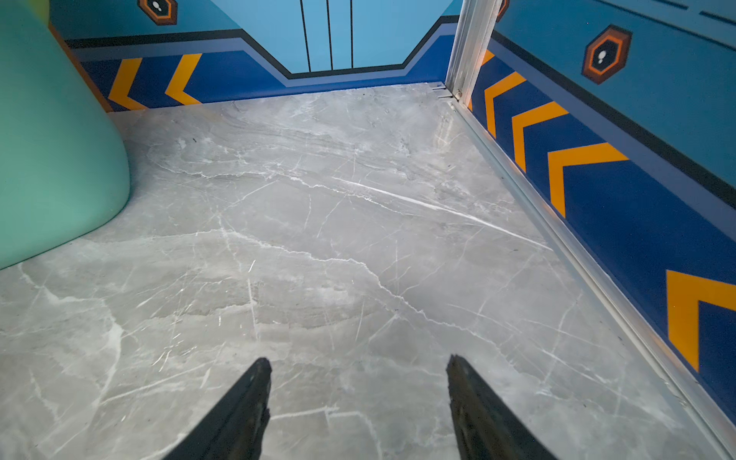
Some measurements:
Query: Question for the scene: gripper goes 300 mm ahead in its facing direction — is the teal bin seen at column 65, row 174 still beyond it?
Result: No.
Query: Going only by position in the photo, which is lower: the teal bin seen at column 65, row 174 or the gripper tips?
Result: The gripper tips.
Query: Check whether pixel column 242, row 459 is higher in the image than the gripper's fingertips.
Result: No.
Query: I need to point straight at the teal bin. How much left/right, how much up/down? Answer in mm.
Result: left by 243, then up by 24
